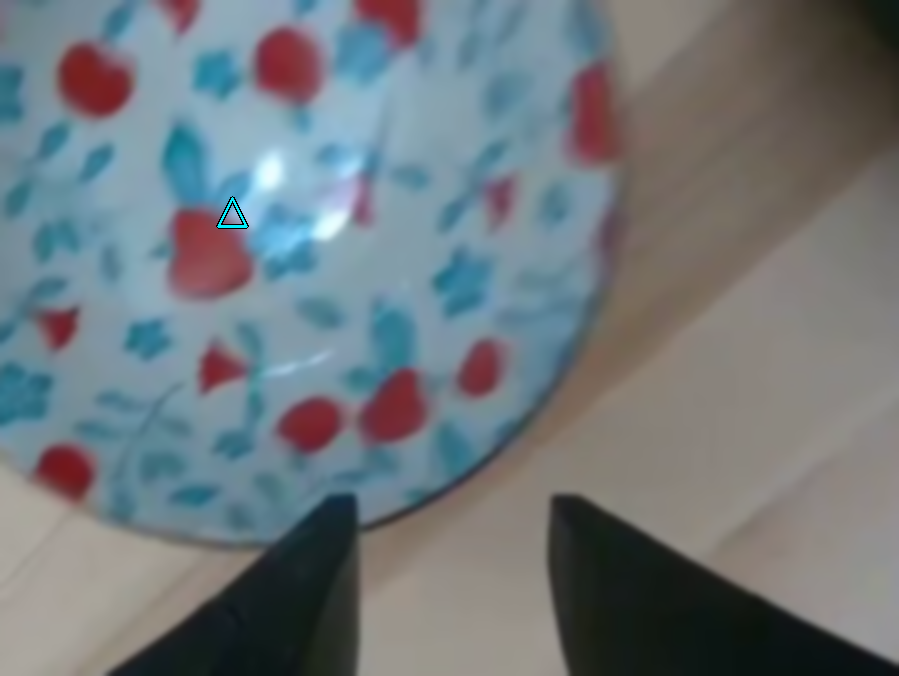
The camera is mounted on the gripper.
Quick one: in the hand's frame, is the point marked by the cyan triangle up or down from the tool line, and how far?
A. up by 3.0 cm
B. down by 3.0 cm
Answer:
A. up by 3.0 cm
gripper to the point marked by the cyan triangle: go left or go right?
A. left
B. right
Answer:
A. left
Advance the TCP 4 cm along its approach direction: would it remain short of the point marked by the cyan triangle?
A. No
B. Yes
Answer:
B. Yes
